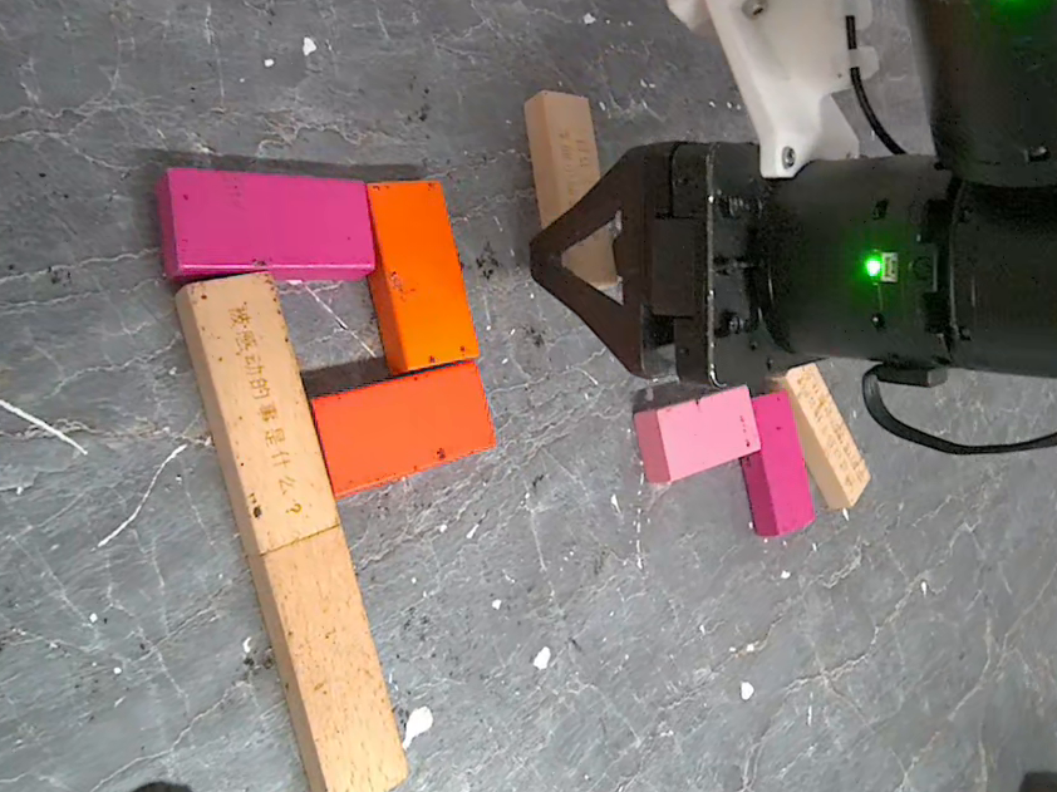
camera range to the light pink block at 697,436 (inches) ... 14.1
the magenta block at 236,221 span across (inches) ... 1.1
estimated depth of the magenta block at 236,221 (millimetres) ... 248
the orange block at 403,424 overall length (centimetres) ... 5.7
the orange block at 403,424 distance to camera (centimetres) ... 27.1
